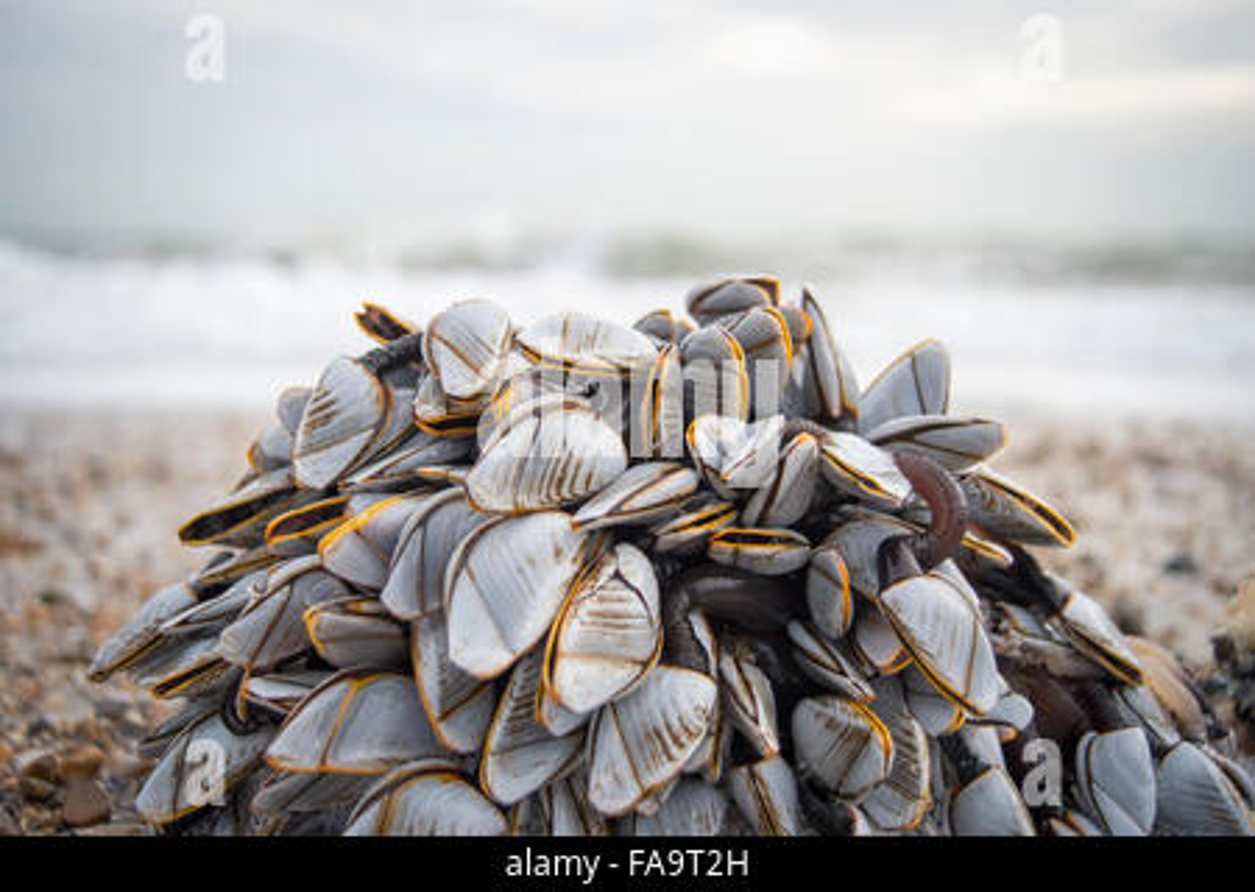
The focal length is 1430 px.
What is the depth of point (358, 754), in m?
0.316
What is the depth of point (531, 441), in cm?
31.3
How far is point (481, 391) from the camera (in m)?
0.340
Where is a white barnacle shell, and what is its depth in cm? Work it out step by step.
Pixel: (355, 726)
Opposite edges: (266, 751), (422, 712)
Size in the image = sqrt((422 - 266)^2 + (751 - 712)^2) = 161 px
Physical size: about 3.6 cm
Distance from the camera = focal length * physical size / size in the image = 1430 * 3.6 / 161 = 32.0 cm
